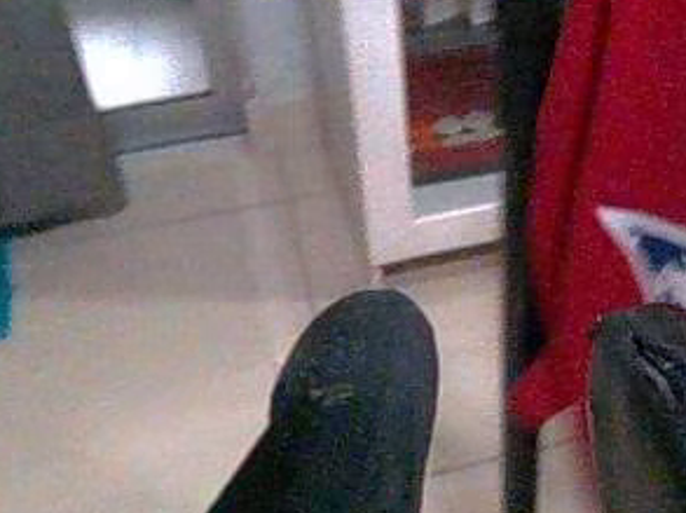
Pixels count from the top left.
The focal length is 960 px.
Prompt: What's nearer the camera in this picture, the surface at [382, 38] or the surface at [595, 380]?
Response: Of the surface at [382, 38] and the surface at [595, 380], the lower depth value goes to the surface at [595, 380].

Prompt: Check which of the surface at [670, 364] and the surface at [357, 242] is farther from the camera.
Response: For the surface at [670, 364] versus the surface at [357, 242], the deeper object is the surface at [357, 242].

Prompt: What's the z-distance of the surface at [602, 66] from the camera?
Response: From where the picture was taken, the surface at [602, 66] is about 0.349 m away.

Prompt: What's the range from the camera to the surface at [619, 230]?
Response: From the lens, the surface at [619, 230] is about 0.375 m away.

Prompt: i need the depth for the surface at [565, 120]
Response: The surface at [565, 120] sits 0.377 m from the camera.

